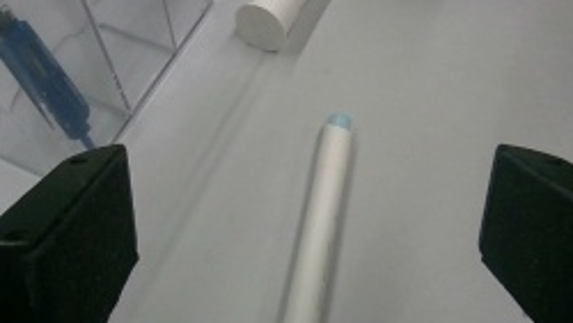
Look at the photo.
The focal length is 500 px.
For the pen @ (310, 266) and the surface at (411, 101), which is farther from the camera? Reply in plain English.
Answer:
Seen from the camera, of the pen @ (310, 266) and the surface at (411, 101) the further one is the surface at (411, 101).
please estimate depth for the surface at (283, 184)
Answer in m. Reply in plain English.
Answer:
The z-distance from the camera to the surface at (283, 184) is 0.215 metres.
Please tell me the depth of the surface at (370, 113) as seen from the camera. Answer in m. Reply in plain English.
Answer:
The camera is separated from the surface at (370, 113) by 0.235 metres.
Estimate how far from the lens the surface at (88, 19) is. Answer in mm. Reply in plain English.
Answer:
The estimated depth of the surface at (88, 19) from the camera is 175 millimetres.
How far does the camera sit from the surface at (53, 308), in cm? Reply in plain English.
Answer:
The distance between the lens and the surface at (53, 308) is 7.3 centimetres.
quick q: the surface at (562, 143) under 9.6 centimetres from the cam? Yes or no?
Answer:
No.
